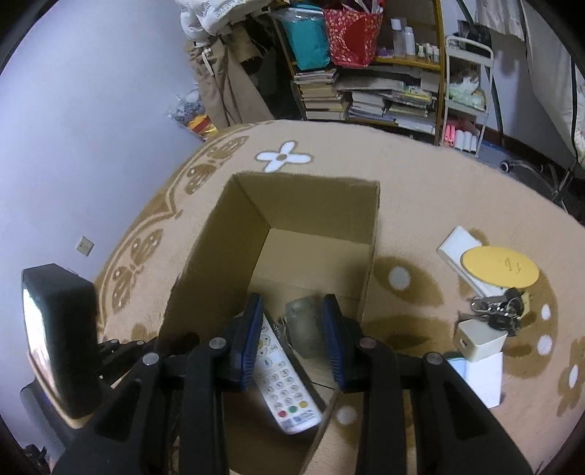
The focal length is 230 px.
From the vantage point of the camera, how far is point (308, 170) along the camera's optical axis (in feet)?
1.155

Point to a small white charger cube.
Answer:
(478, 342)

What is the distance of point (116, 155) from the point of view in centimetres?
83.0

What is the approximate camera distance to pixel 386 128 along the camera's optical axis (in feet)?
2.997

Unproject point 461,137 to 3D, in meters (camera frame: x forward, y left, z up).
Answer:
(0.711, -0.764, 0.472)

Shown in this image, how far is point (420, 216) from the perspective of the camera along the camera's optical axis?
0.262 metres

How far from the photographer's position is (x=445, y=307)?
201mm

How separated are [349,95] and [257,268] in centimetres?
99.0

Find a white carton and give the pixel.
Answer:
(482,383)

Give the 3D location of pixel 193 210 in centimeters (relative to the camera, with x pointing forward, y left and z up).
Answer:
(38.8, 18.0, 6.1)

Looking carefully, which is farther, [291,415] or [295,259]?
[295,259]

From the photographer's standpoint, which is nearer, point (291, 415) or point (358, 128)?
point (291, 415)

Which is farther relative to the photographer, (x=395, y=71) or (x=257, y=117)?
(x=257, y=117)

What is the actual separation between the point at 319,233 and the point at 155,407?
0.248m

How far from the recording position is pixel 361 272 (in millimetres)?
244

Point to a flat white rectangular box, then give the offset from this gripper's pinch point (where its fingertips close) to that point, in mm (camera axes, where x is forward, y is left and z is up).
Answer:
(455, 245), offset (87, -194, 34)

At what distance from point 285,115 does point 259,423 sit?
130.0 centimetres

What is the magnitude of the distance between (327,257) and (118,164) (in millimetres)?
1188

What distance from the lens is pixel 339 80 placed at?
32.51 inches

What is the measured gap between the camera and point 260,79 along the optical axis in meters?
0.953

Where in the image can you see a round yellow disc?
(499, 269)
